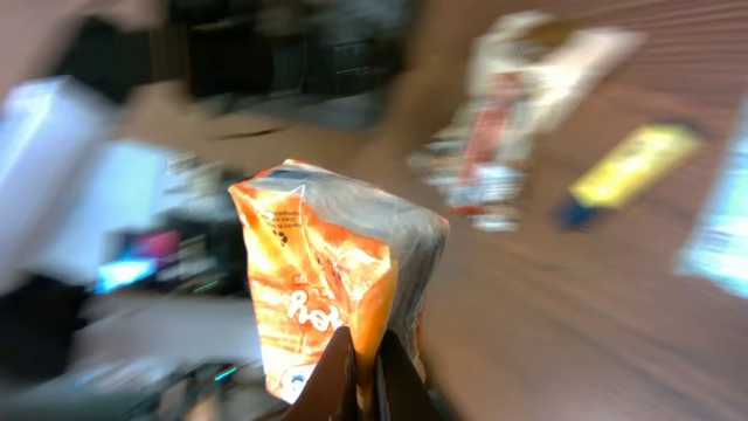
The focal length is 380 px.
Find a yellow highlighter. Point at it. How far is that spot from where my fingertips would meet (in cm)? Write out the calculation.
Where the fingertips would meet: at (369, 348), depth ≈ 9.5 cm
Yellow highlighter: at (660, 144), depth ≈ 29.3 cm
Ahead = object depth − fingertip depth = 29.3 − 9.5 = 19.8 cm
Right of the fingertips ≈ 22.7 cm
Down from the fingertips ≈ -8.5 cm
Total distance = √(ahead² + right² + down²) = √(19.8² + 22.7² + (-8.5)²) = 31.3 cm
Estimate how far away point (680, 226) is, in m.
0.273
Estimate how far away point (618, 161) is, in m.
0.318
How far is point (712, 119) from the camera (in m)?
0.269
